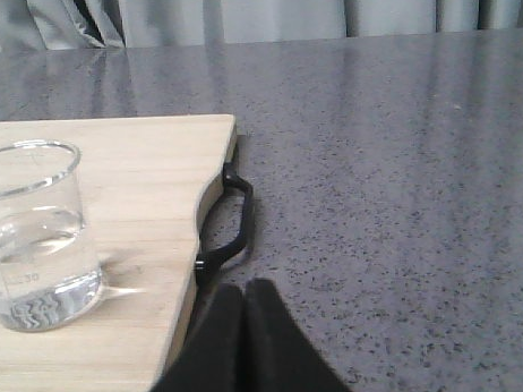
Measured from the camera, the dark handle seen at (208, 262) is 0.260 m away.
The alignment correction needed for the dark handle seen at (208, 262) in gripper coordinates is 0.018 m left and 0.060 m down.
